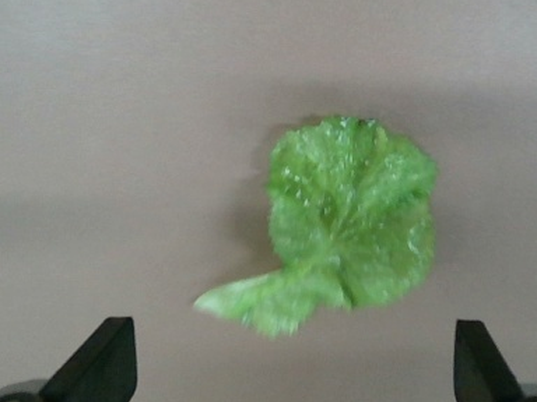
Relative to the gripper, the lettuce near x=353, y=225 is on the right.
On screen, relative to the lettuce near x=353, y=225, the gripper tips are lower.
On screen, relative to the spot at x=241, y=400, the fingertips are higher.
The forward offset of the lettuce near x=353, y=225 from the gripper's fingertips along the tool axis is 17.5 cm.
